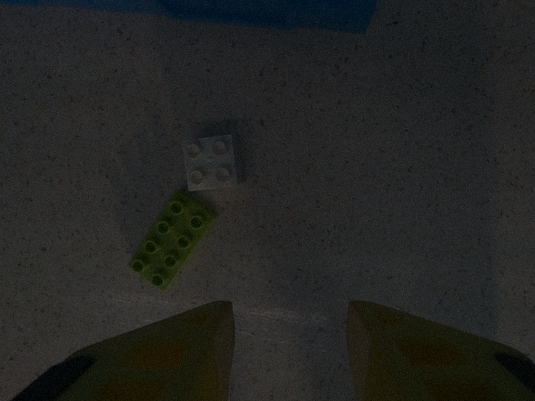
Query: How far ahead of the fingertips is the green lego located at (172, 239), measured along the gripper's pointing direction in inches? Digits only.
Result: 4.9
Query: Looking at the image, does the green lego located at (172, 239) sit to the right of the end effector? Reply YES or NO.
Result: NO
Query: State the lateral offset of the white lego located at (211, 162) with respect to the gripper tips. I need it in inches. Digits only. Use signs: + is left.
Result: +1.8
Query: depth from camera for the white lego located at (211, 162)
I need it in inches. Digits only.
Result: 8.5
